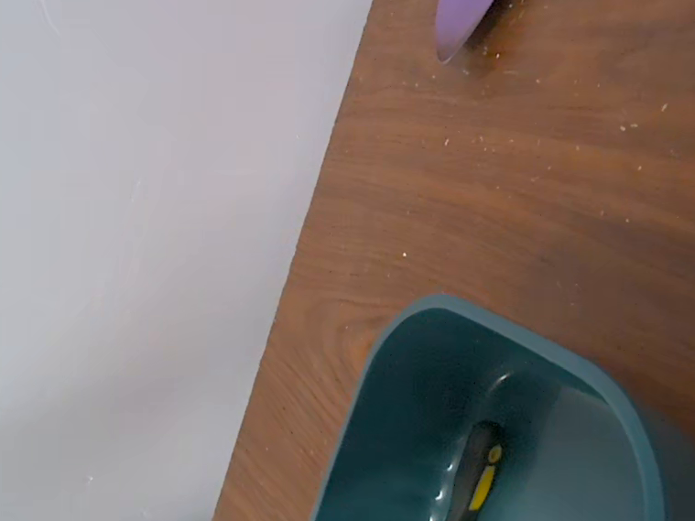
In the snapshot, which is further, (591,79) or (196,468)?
(196,468)

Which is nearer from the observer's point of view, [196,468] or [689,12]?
[689,12]

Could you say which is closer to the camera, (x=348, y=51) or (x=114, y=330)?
(x=114, y=330)

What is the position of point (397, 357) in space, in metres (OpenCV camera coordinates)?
(0.027, 0.045, 0.298)

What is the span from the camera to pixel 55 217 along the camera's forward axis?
53.0 centimetres

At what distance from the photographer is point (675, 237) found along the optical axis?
0.795 feet

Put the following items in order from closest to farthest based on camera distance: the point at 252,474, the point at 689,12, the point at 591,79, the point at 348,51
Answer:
the point at 689,12 < the point at 591,79 < the point at 252,474 < the point at 348,51

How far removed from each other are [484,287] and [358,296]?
13.1 centimetres

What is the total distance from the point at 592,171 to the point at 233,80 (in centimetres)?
36.4

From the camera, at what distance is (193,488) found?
0.617 m

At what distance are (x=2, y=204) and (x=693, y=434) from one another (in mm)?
499

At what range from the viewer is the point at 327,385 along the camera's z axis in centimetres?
44.7

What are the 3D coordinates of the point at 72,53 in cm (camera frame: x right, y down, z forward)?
(-20.0, -14.0, 51.9)

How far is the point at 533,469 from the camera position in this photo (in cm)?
26.4

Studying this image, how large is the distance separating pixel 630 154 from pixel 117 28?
41.3cm

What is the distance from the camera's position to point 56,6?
0.512 metres

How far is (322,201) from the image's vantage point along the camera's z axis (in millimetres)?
530

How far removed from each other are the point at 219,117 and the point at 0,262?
0.202 metres

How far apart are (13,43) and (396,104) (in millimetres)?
279

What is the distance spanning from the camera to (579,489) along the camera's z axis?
24.2 centimetres

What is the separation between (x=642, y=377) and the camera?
23.5cm

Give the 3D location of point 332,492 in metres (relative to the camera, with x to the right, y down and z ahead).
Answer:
(-0.006, 0.109, 0.300)

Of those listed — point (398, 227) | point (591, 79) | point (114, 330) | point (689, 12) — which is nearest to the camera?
point (689, 12)
